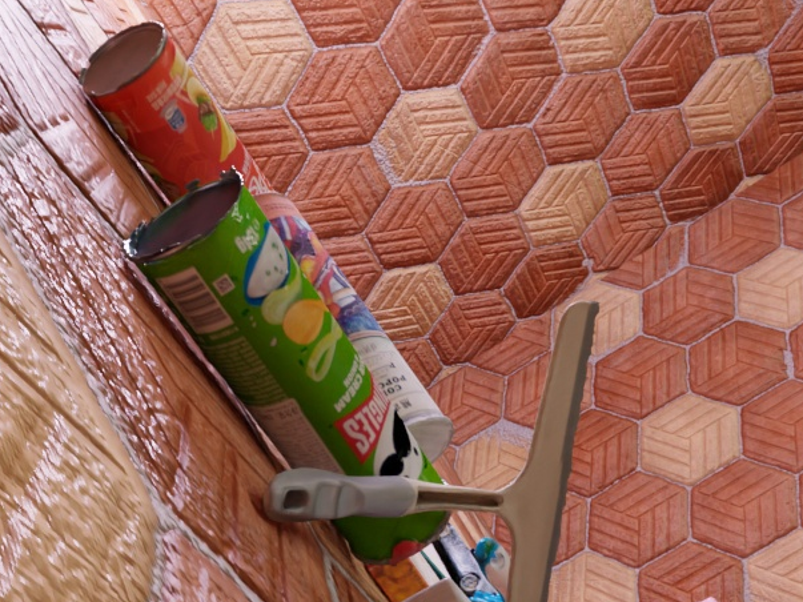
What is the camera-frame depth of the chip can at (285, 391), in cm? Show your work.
Edge pixels: (174, 202), (416, 552)
Actual span across the view: about 23.0 cm
Span in pixels = sqrt((416 - 174)^2 + (552 - 202)^2) = 426 px
Focal length: about 1220 px
Depth = focal length * actual span / span in pixels = 1220 * 23.0 / 426 = 65.9 cm
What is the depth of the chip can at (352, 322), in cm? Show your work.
Edge pixels: (265, 191), (445, 449)
Actual span across the view: about 21.0 cm
Span in pixels = sqrt((445 - 265)^2 + (449 - 191)^2) = 315 px
Depth = focal length * actual span / span in pixels = 1220 * 21.0 / 315 = 81.3 cm
